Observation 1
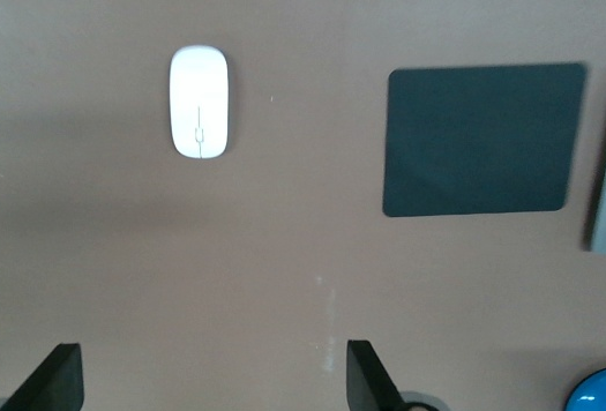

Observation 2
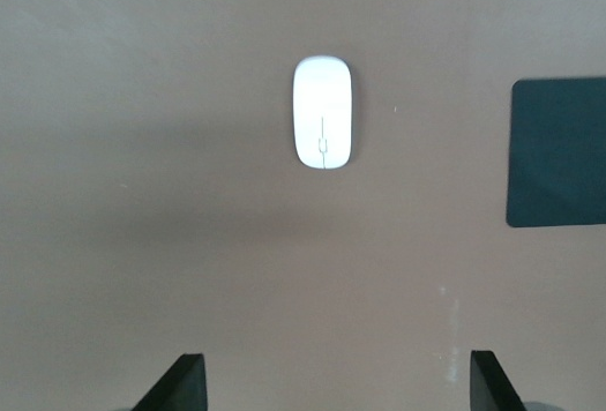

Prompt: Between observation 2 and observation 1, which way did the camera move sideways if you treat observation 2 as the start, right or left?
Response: right

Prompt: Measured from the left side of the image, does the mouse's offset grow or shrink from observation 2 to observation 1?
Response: shrink

